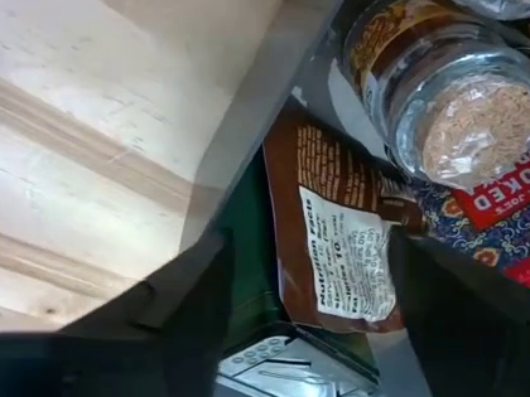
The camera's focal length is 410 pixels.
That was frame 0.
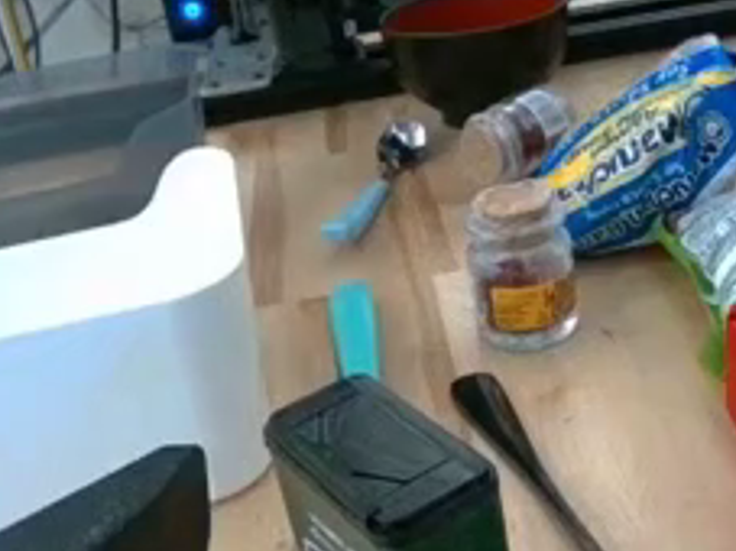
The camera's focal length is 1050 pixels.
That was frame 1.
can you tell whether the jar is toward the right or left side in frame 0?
Right

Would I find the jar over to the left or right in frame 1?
Right

